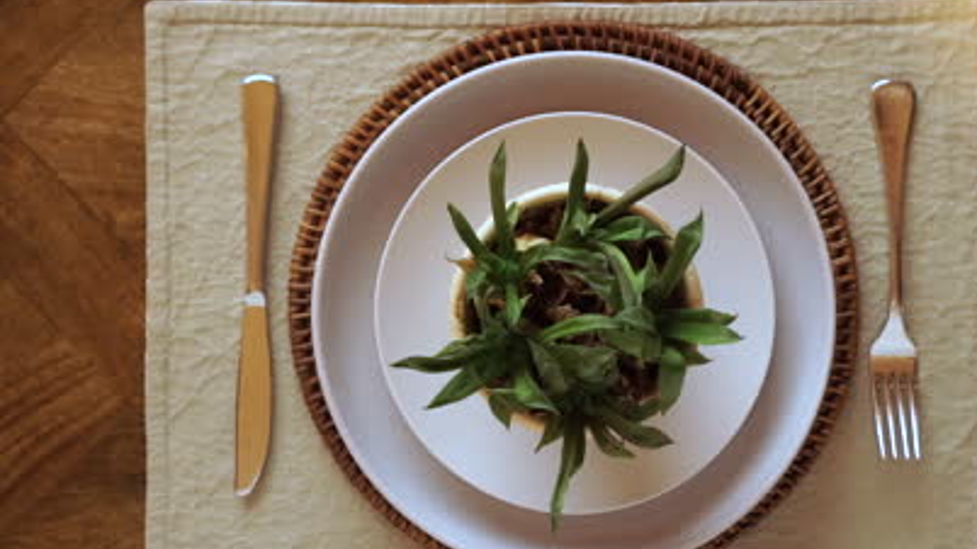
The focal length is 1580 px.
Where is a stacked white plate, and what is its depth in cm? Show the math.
Position in the image: (414, 317)
Edges: (351, 180), (798, 448)
Size in pixels = sqrt((798 - 351)^2 + (448 - 180)^2) = 521 px
Actual size ≈ 28.1 cm
Distance = focal length * actual size / size in pixels = 1580 * 28.1 / 521 = 85.2 cm
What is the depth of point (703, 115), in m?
0.850
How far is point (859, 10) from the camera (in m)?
0.911
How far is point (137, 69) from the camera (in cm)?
93.2
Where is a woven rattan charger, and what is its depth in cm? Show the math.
Position in the image: (582, 42)
Edges: (295, 251), (844, 227)
Size in pixels = sqrt((844 - 295)^2 + (251 - 227)^2) = 550 px
Actual size ≈ 30.5 cm
Distance = focal length * actual size / size in pixels = 1580 * 30.5 / 550 = 87.6 cm
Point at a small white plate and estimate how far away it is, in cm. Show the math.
Position in the image: (433, 326)
Edges: (385, 263), (764, 365)
Size in pixels = sqrt((764 - 385)^2 + (365 - 263)^2) = 392 px
Actual size ≈ 20.9 cm
Distance = focal length * actual size / size in pixels = 1580 * 20.9 / 392 = 84.2 cm
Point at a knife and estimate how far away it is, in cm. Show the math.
Position in the image: (253, 290)
Edges: (244, 494), (258, 76)
Size in pixels = sqrt((258 - 244)^2 + (494 - 76)^2) = 418 px
Actual size ≈ 24.1 cm
Distance = focal length * actual size / size in pixels = 1580 * 24.1 / 418 = 91.1 cm
